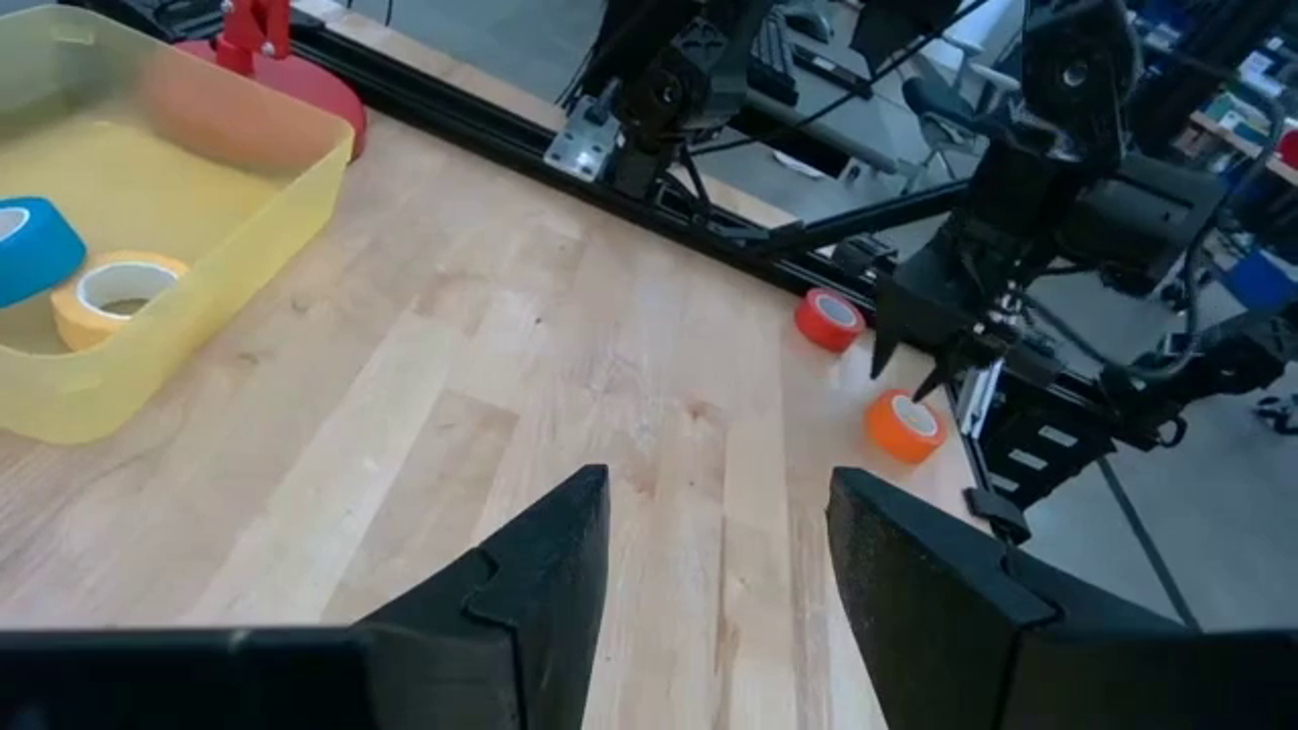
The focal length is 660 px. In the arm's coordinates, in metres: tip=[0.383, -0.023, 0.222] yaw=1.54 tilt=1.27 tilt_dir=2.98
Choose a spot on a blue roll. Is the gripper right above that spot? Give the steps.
Blue roll: pixel (31, 242)
Going straight down, the gripper lands: below the image
Gap right in the image ≈ -0.251 m
Gap up in the image ≈ 0.197 m
Image right, in the arm's axes = (cos(yaw), sin(yaw)) = (cos(1.54), sin(1.54)) = (0.031, 1.000)
Image up, in the arm's axes = (-sin(yaw), cos(yaw)) = (-1.000, 0.031)
Move = gap right × image right + gap up × image up = -0.251 × (0.031, 1.000) + 0.197 × (-1.000, 0.031) = (-0.205, -0.245) m
Target = tip + move = (0.383, -0.023) + (-0.205, -0.245) = (0.178, -0.268) m
Length of the move = √((-0.205)² + (-0.245)²) = 0.319 m
Lined up (within 0.02 m)? 0.319 ≥ 0.02, so no
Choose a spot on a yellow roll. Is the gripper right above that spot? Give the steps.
Yellow roll: pixel (118, 295)
Going straight down, the gripper lands: below the image
Gap right in the image ≈ -0.226 m
Gap up in the image ≈ 0.212 m
Image right, in the arm's axes = (cos(yaw), sin(yaw)) = (cos(1.54), sin(1.54)) = (0.031, 1.000)
Image up, in the arm's axes = (-sin(yaw), cos(yaw)) = (-1.000, 0.031)
Move = gap right × image right + gap up × image up = -0.226 × (0.031, 1.000) + 0.212 × (-1.000, 0.031) = (-0.219, -0.219) m
Target = tip + move = (0.383, -0.023) + (-0.219, -0.219) = (0.164, -0.242) m
Length of the move = √((-0.219)² + (-0.219)²) = 0.310 m
Lined up (within 0.02 m)? 0.310 ≥ 0.02, so no
